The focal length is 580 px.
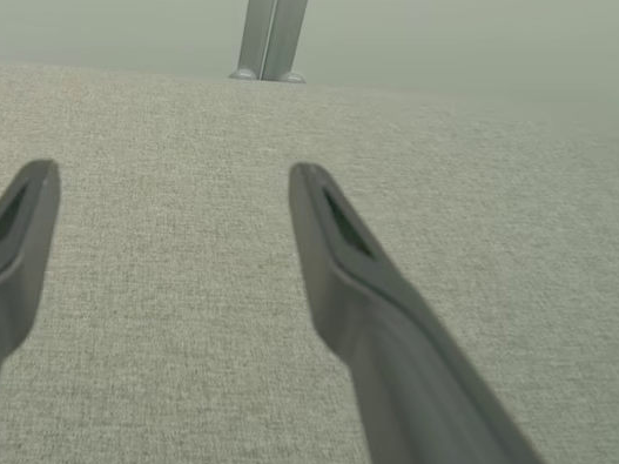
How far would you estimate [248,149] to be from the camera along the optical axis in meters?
0.340

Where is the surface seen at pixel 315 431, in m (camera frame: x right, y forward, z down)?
(0.001, 0.217, 0.069)

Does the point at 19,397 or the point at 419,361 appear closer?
the point at 419,361

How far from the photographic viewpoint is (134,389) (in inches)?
8.13

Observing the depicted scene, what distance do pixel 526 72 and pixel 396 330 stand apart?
32.75 inches

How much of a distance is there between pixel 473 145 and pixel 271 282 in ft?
0.682

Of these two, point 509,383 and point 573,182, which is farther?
point 573,182

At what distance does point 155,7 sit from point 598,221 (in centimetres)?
52.0

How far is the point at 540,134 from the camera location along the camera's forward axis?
447mm

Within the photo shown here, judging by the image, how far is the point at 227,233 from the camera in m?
0.278

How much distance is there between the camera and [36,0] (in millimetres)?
612

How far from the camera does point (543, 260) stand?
0.320m

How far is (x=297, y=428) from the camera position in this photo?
0.216 m

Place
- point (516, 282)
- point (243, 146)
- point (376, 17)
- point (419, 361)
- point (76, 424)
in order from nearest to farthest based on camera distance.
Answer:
point (419, 361) → point (76, 424) → point (516, 282) → point (243, 146) → point (376, 17)

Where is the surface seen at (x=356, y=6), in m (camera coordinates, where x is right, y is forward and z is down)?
(0.060, 0.719, -0.279)

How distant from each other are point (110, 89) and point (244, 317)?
214 millimetres

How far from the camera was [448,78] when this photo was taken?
81.0cm

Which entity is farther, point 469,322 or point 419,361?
point 469,322

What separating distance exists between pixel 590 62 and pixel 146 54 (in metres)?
0.586

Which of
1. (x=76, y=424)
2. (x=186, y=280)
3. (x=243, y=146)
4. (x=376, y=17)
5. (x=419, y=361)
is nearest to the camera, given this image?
(x=419, y=361)

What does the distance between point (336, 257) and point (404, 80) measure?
2.471 ft

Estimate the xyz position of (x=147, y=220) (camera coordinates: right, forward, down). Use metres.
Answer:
(-0.077, 0.270, -0.005)

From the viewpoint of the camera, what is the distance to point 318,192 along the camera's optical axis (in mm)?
99
